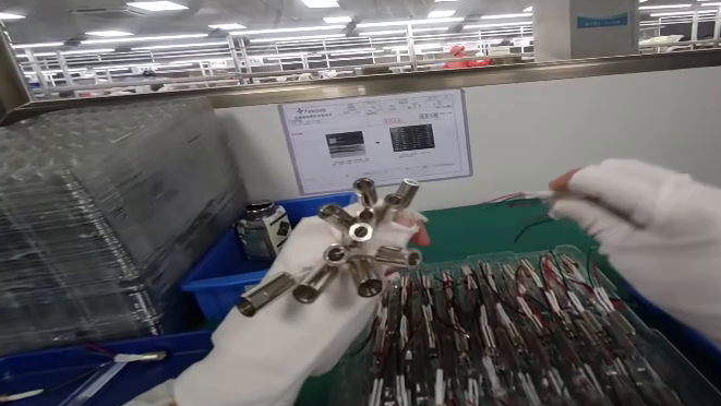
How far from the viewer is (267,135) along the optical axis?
607 mm

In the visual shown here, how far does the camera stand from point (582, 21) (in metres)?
1.874

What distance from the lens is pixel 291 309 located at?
6.38 inches

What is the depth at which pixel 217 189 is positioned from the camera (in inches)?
21.83

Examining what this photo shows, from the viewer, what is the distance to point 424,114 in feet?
1.842

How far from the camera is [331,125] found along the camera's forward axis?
23.13 inches

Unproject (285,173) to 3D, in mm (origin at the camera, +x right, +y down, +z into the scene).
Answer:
(-128, -72, 652)

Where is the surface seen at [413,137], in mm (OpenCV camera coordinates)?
(91, -150, 592)

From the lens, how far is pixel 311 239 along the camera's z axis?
179mm

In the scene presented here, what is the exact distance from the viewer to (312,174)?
0.648m

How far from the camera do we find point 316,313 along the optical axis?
0.159 meters
